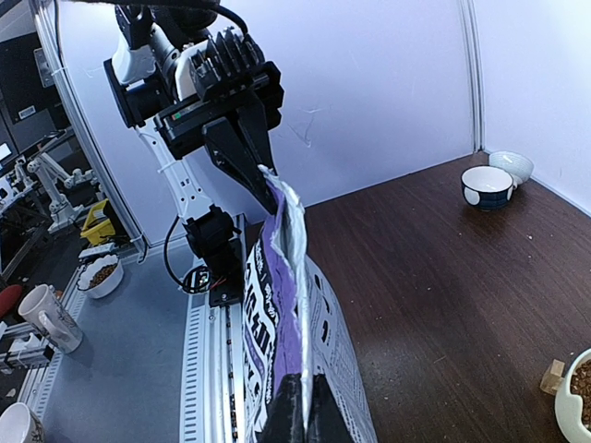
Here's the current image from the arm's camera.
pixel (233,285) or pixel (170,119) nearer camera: Pixel (170,119)
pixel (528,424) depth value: 241 mm
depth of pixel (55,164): 998 mm
